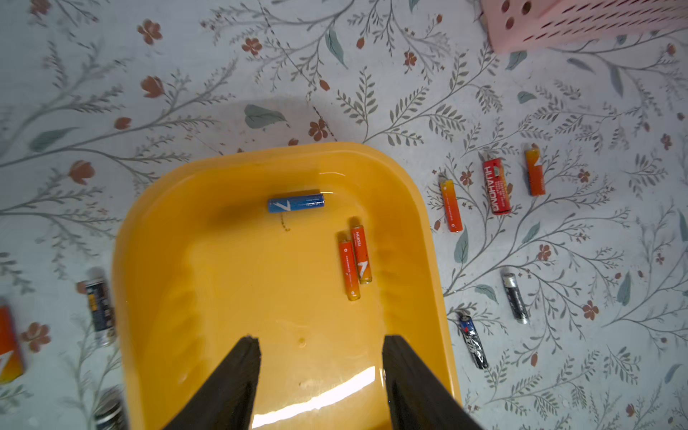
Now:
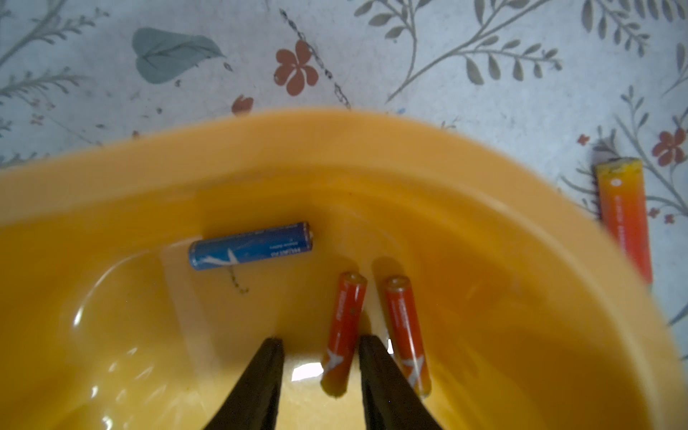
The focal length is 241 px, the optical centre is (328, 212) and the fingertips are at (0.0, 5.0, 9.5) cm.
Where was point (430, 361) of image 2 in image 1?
[372, 266]
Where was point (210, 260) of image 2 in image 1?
[278, 204]
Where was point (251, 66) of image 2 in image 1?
[298, 126]
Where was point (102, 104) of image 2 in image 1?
[225, 134]
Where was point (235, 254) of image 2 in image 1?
[290, 203]
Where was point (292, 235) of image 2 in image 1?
[318, 197]
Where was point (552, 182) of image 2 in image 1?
[423, 188]
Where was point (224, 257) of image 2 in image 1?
[285, 204]
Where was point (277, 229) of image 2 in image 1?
[309, 196]
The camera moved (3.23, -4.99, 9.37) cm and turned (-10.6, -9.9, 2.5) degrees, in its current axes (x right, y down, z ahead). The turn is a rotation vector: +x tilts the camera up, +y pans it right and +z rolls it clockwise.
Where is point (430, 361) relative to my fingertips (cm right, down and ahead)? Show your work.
In image 1: (372, 266)
Lens distortion: small
With the camera's turn undone = (372, 266) rotated by (10.6, 9.9, -2.5) degrees = (417, 219)
Shift in y = 219 - 361 = -142 px
Pixels from centre = 219 - 212 = 7 px
Depth = (focal length * move down - pixels from centre * move ahead) / shift = (241 * (-4.99) - 7 * 9.37) / (-142) = (-1202.59 - 65.59) / (-142) = -1268.18 / (-142) = 8.9 cm
Right of the camera ~ 3.8 cm
Down from the camera ~ 5.2 cm
Offset = (right, down, depth) - fingertips = (3.8, 5.2, 8.9) - (0.0, 5.0, 9.5) = (3.8, 0.2, -0.6) cm
Between the fingers? maybe
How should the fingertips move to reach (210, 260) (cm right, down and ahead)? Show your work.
In image 1: (278, 204)
Lens distortion: small
With the camera's turn undone = (278, 204) rotated by (10.6, 9.9, -2.5) degrees = (319, 160)
Shift in x = 319 - 210 = 109 px
Pixels from centre = 319 - 328 = -9 px
Depth = (focal length * move right - pixels from centre * move ahead) / shift = (241 * 3.23 - (-9) * 9.37) / 109 = (778.43 - (-84.33)) / 109 = 862.76 / 109 = 7.9 cm
Right of the camera = (x - centre x) * depth / focal length = (210 - 328) * 7.9 / 241 = -3.9 cm
Down from the camera = (y - centre y) * depth / focal length = (260 - 212) * 7.9 / 241 = 1.6 cm
Offset = (right, down, depth) - fingertips = (-3.9, 1.6, 7.9) - (0.0, 5.0, 9.5) = (-3.9, -3.4, -1.6) cm
Between the fingers? no
